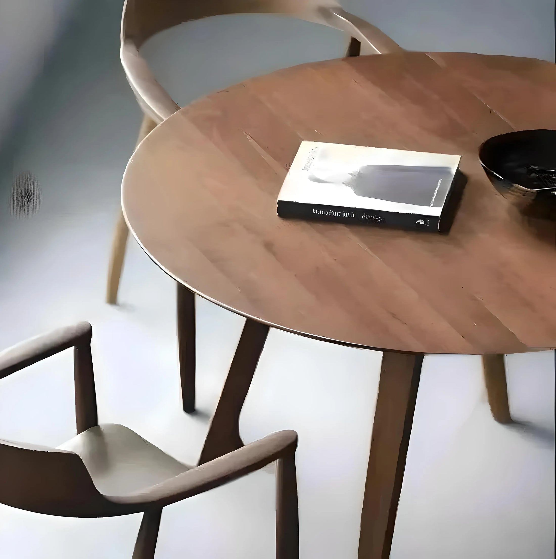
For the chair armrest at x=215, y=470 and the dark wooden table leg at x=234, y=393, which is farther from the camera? dark wooden table leg
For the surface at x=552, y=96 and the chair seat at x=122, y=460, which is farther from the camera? surface at x=552, y=96
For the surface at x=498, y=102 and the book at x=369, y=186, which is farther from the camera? surface at x=498, y=102
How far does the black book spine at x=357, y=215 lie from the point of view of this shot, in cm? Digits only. 157.4
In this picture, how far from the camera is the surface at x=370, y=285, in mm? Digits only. 1482
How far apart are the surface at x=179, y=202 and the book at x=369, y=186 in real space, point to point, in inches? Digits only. 11.3
